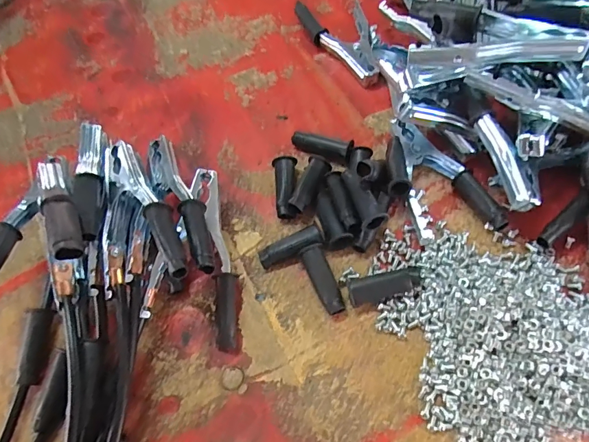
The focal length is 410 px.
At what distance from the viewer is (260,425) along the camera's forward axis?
0.316m

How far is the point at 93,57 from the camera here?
0.527m

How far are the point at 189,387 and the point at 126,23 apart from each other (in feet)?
1.567

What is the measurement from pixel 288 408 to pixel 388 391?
0.080m

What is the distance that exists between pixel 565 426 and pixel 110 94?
55.4cm

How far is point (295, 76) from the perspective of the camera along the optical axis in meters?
0.485

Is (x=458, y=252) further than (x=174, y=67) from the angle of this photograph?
No

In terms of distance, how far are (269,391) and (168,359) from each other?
0.293 ft

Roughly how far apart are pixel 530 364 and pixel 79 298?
35.8cm

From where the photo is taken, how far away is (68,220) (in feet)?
0.960

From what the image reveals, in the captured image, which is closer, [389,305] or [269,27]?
[389,305]

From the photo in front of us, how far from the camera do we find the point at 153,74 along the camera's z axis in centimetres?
50.2

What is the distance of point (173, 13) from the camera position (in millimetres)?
554

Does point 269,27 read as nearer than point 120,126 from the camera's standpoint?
No

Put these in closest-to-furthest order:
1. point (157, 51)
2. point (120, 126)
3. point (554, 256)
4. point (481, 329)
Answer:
point (481, 329) → point (554, 256) → point (120, 126) → point (157, 51)

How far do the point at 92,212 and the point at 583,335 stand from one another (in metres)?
0.393

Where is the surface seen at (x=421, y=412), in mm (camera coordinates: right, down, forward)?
(96, 145, 308)

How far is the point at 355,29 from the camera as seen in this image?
20.33 inches

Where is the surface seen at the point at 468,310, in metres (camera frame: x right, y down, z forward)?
(0.141, 0.072, 0.329)

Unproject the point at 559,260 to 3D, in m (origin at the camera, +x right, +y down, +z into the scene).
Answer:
(0.236, 0.035, 0.364)

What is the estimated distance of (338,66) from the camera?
19.16 inches

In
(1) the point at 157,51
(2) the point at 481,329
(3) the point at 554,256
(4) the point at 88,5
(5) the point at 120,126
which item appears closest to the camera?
(2) the point at 481,329

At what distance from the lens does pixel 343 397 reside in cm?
32.1
